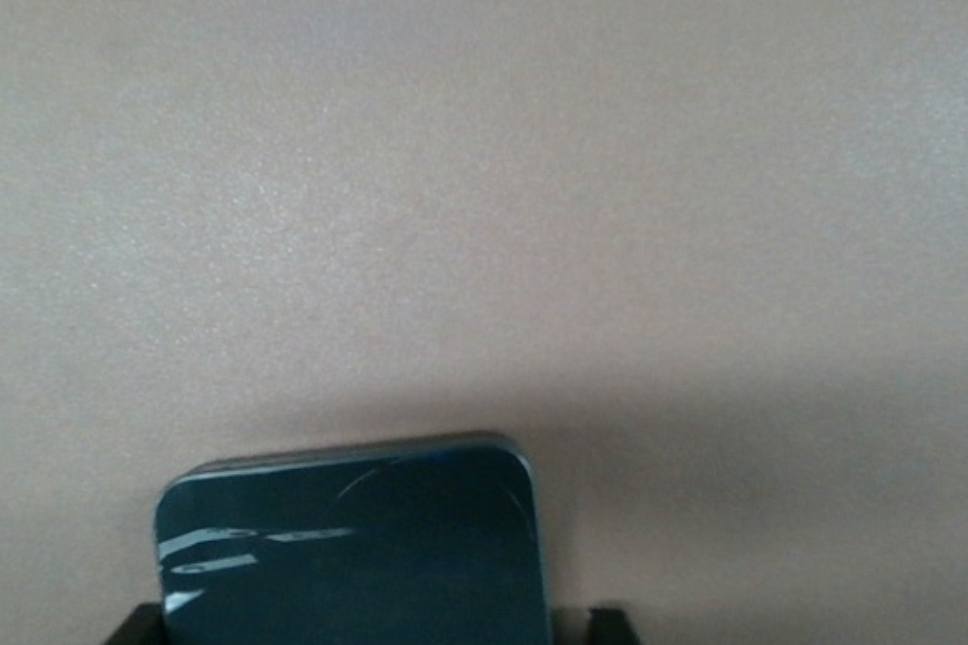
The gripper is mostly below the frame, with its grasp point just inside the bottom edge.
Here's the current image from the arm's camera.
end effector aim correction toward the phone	5 mm to the left, then 19 mm up
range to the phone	136 mm
